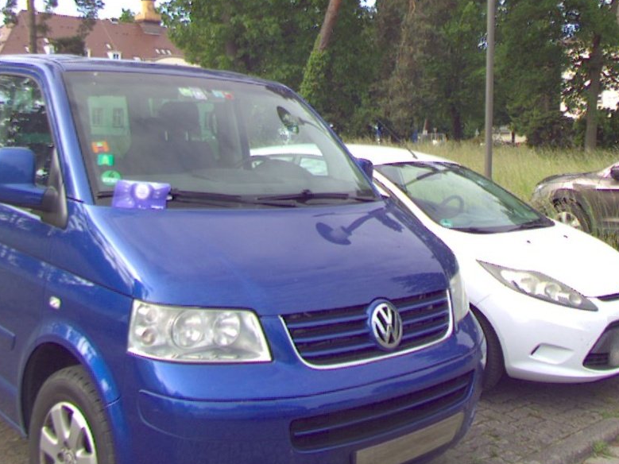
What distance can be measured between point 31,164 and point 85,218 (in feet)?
1.16

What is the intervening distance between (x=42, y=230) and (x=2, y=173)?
279 millimetres

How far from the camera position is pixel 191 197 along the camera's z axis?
320 cm

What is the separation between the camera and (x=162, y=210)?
307cm

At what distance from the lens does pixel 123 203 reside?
10.3 feet

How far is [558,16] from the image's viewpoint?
3991 centimetres

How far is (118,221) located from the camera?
2965 millimetres

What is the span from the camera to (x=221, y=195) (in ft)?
10.7

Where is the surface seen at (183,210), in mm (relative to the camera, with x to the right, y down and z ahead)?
(-488, -84, 3054)

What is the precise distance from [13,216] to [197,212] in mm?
980

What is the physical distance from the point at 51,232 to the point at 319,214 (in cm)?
110

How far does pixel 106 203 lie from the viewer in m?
3.08

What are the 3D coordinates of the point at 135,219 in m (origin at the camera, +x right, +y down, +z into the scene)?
(-0.65, -0.05, 2.96)

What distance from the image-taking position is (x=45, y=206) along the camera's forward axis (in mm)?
3242

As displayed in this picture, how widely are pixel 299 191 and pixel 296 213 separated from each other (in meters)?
0.25

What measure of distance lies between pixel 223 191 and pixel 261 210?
11.1 inches

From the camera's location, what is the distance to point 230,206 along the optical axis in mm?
3201

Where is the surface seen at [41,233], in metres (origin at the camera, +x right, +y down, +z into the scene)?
(-1.11, 0.00, 3.31)
